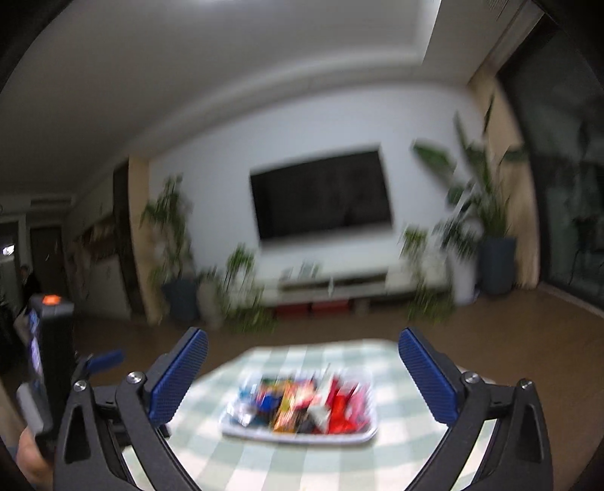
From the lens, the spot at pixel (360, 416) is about 0.30 meters away.
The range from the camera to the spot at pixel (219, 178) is 2.40 meters.
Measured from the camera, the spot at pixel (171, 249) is 2.45 meters away.
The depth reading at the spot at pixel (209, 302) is 2.22 meters.
